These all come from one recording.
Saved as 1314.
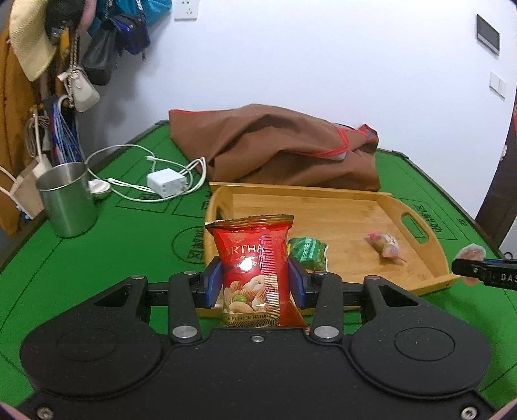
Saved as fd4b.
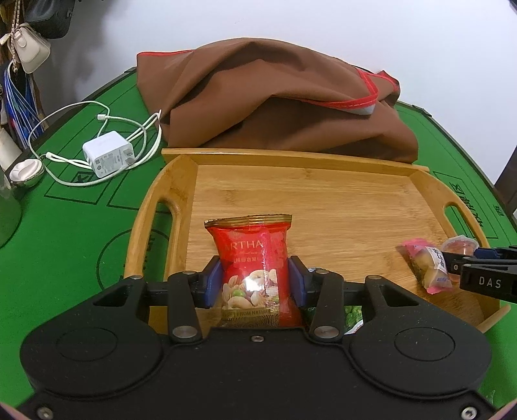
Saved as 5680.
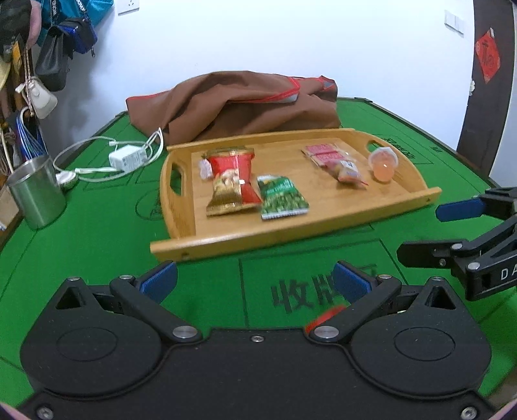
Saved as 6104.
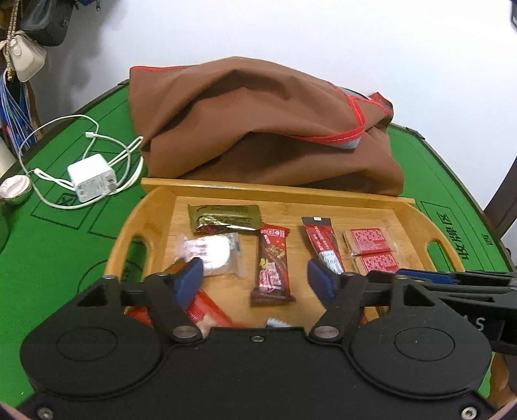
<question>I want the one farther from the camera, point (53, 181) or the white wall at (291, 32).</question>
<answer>white wall at (291, 32)</answer>
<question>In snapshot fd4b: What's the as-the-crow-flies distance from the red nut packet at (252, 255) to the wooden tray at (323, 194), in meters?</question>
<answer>0.144</answer>
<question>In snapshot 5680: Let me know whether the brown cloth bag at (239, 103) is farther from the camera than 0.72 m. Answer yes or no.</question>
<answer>no</answer>
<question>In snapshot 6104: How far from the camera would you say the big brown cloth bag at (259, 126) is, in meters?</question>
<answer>0.220</answer>
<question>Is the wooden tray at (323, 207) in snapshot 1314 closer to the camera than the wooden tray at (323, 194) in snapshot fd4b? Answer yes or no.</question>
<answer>no</answer>
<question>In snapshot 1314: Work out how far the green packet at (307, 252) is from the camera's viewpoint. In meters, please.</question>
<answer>0.282</answer>
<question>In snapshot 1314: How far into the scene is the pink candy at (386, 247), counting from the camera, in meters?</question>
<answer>0.300</answer>
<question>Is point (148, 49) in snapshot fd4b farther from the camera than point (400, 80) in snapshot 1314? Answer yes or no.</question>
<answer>no</answer>
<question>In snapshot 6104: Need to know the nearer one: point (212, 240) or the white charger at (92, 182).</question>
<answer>point (212, 240)</answer>
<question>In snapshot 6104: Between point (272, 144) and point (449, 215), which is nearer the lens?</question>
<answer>point (272, 144)</answer>
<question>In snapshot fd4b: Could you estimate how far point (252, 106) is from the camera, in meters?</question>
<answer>0.224</answer>
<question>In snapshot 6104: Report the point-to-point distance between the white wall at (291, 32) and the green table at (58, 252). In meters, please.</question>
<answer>0.698</answer>
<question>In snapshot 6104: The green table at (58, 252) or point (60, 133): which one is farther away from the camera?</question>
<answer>point (60, 133)</answer>
